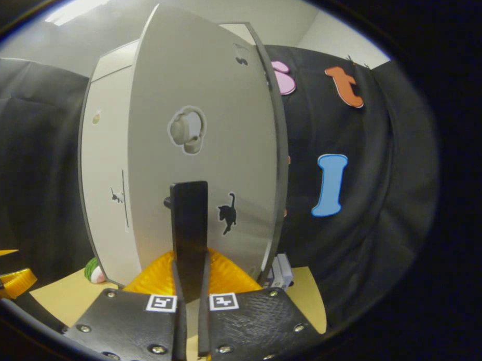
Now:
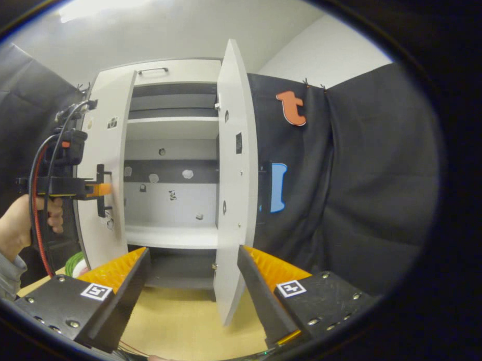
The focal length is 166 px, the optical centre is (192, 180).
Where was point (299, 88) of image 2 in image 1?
[346, 65]
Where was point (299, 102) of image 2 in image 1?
[351, 80]
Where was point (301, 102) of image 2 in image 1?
[353, 80]
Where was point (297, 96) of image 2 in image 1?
[347, 73]
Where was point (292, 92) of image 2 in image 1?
[340, 68]
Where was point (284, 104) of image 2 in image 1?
[335, 81]
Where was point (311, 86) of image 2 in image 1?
[357, 65]
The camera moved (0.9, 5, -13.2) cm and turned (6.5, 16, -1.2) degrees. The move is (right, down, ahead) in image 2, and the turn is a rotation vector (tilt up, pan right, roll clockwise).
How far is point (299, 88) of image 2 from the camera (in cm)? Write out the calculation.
In image 1: (346, 65)
Lens distortion: too large to triangulate
Depth ≈ 74.0 cm
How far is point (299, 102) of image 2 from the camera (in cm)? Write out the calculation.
In image 1: (351, 80)
Lens distortion: too large to triangulate
Depth ≈ 73.5 cm
